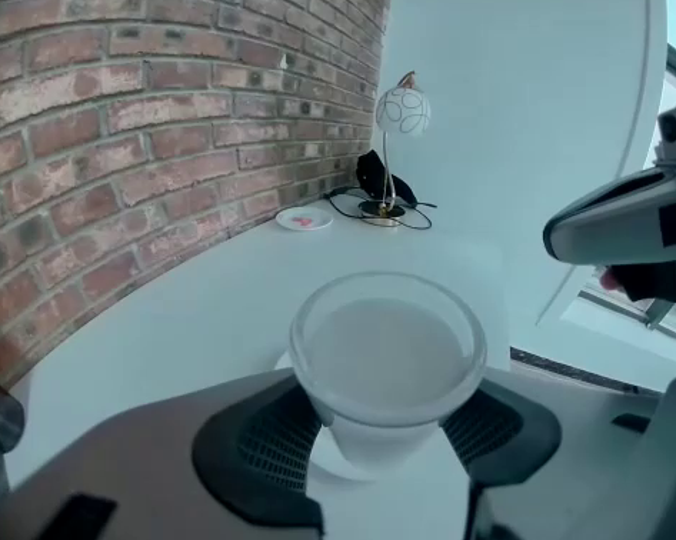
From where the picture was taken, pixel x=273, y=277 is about 38.9 centimeters away.
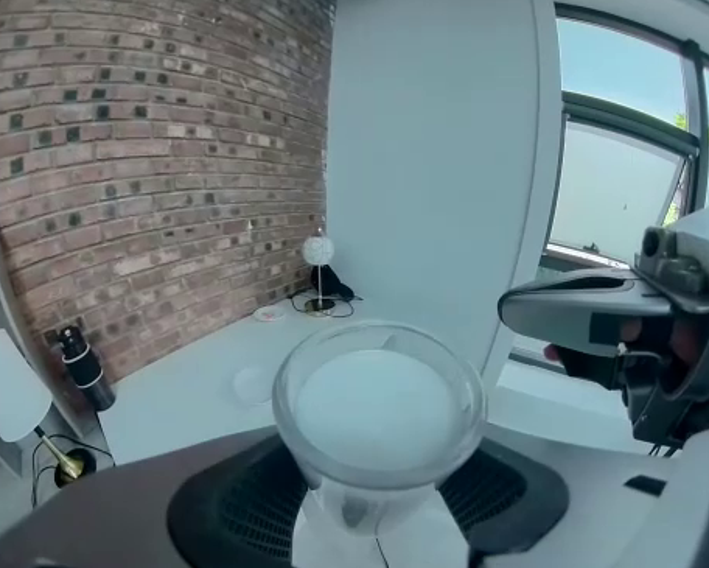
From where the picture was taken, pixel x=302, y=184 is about 115.8 centimeters away.
